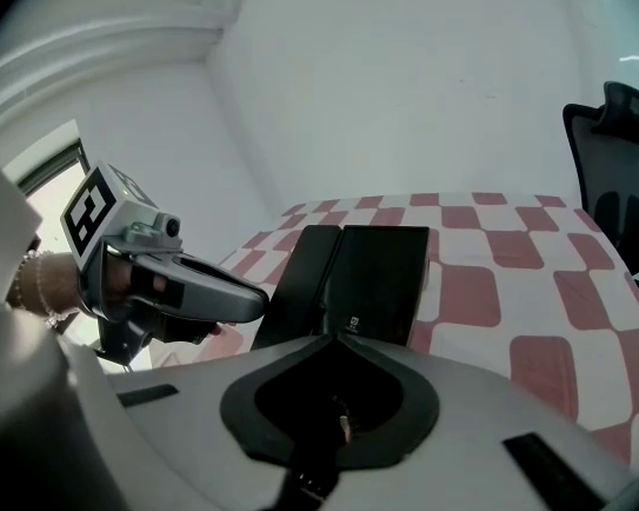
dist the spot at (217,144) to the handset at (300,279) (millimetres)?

1558 millimetres

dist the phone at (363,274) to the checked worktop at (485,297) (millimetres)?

153 millimetres

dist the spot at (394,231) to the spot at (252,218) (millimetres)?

1577 millimetres

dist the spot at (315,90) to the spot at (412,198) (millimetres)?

898 millimetres

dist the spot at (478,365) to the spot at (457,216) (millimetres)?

259 millimetres

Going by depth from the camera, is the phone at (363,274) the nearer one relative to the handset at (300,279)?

Yes

